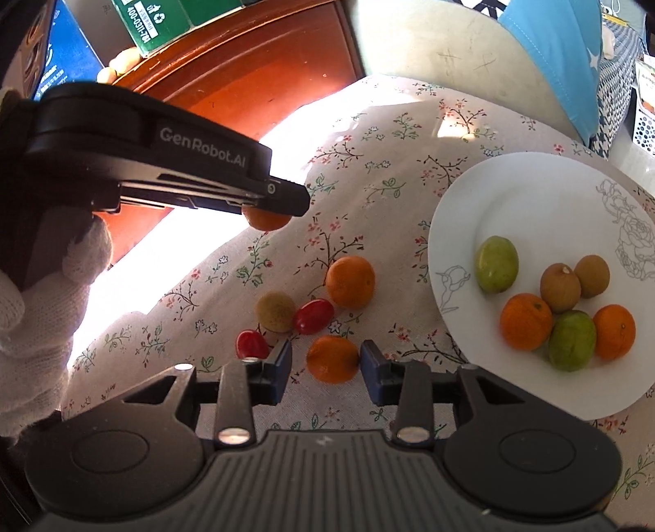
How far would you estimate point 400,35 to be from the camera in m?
0.286

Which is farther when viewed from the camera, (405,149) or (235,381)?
(405,149)

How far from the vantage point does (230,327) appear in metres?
0.220

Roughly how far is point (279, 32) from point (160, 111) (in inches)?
12.74

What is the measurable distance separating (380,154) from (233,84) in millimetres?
192

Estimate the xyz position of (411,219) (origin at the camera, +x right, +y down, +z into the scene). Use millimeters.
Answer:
(67, -42, 223)

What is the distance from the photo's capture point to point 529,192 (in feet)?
0.626

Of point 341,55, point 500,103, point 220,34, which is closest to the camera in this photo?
point 220,34

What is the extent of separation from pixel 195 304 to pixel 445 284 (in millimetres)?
195

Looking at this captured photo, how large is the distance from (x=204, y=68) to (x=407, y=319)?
0.321 meters

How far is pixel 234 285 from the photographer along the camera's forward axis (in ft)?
0.790

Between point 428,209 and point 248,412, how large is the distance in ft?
0.668

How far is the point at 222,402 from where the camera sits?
0.227 feet

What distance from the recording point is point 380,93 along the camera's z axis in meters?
0.332

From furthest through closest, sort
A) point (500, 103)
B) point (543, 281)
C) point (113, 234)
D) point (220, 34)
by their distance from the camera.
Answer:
point (113, 234), point (500, 103), point (220, 34), point (543, 281)

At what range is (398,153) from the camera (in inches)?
10.39

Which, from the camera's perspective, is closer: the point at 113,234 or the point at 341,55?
the point at 113,234

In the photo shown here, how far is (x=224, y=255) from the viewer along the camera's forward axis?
0.264 metres

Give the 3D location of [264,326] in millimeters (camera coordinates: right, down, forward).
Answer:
(-39, 34, 198)

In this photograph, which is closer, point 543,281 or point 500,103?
point 543,281

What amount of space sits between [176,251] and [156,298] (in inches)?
2.15

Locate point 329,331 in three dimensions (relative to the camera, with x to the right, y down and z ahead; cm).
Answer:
(0.4, 3.7, 19.6)

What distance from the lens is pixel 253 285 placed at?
0.235 metres
